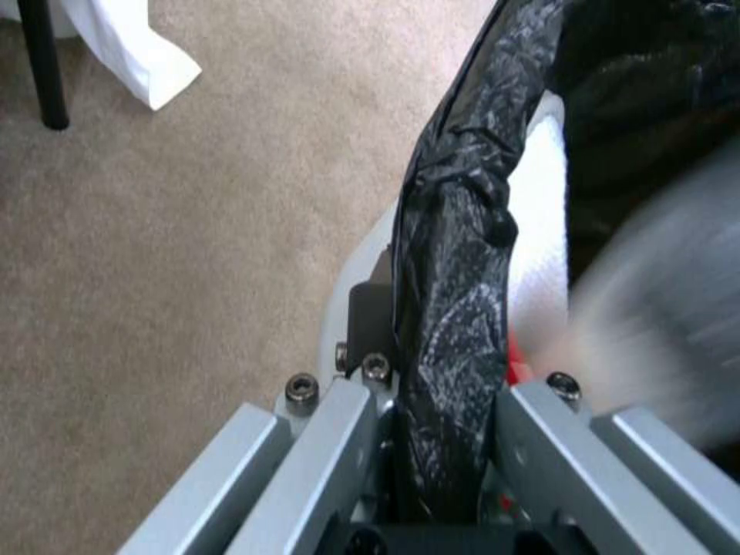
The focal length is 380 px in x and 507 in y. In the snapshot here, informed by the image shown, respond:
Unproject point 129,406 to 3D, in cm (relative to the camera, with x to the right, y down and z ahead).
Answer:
(-26.2, 10.7, 40.9)

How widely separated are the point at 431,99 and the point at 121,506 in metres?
0.820

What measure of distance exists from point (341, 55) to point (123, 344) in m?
0.576

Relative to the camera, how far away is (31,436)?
0.363 m

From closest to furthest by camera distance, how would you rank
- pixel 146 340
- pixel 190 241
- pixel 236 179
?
pixel 146 340 < pixel 190 241 < pixel 236 179

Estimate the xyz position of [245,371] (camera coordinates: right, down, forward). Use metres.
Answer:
(-0.160, 0.092, 0.487)

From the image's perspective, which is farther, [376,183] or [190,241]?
[376,183]

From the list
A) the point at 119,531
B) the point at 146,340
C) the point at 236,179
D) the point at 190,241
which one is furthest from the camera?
the point at 236,179

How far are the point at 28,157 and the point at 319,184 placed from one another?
0.373 meters

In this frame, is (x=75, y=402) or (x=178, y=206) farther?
(x=178, y=206)

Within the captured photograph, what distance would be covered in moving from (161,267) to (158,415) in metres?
0.137

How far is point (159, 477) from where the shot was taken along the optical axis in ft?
1.320

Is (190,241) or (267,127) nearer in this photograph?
(190,241)

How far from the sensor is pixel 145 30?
1.472 ft

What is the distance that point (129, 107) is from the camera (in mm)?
511

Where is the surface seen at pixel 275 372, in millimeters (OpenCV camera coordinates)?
(-127, 98, 509)

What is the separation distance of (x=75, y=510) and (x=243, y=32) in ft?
1.883

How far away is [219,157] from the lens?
55.7 centimetres

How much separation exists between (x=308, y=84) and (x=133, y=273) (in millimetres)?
399

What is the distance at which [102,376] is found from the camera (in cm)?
40.6

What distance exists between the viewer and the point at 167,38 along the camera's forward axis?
57.5 centimetres

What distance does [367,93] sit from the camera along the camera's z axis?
2.572 ft

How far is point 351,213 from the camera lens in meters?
0.663
